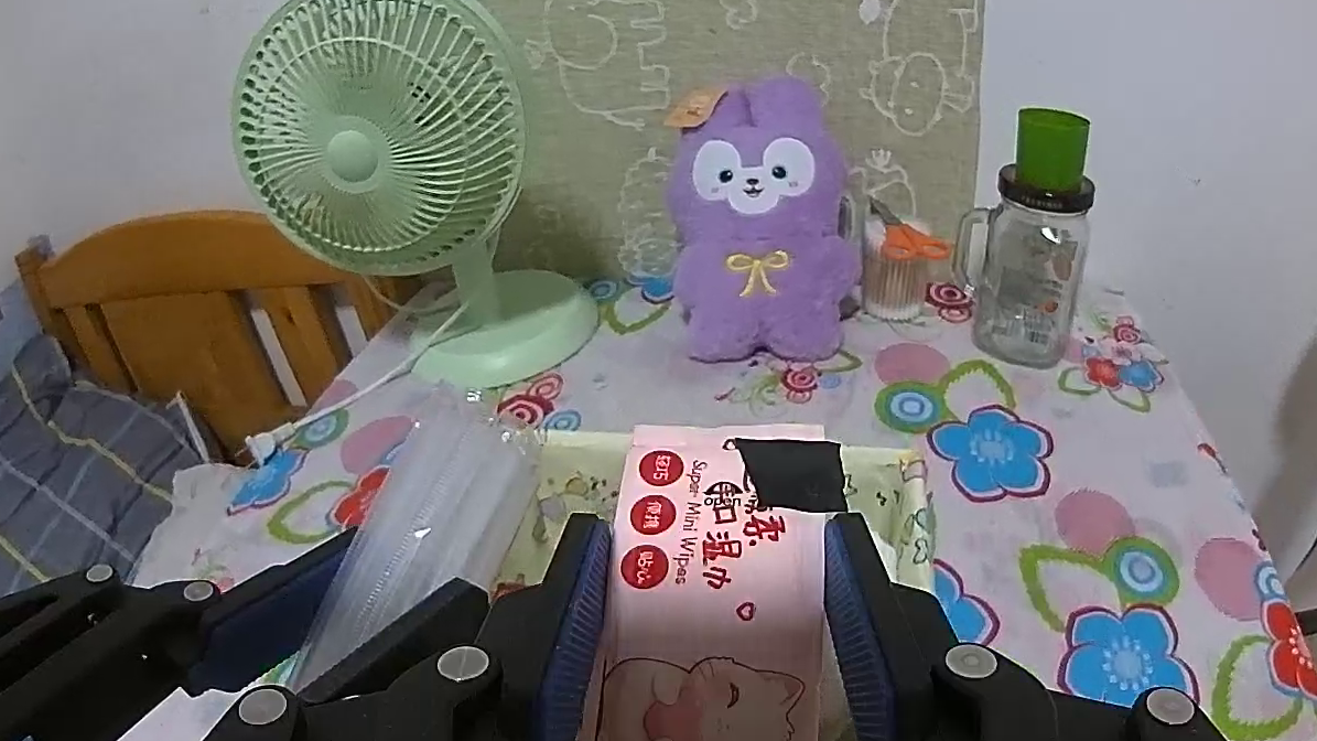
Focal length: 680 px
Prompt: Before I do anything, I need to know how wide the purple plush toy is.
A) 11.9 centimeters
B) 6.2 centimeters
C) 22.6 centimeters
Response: A

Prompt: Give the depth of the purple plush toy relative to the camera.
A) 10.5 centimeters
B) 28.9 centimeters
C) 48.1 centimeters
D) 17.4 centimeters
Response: C

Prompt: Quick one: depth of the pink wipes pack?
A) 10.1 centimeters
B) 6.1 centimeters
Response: A

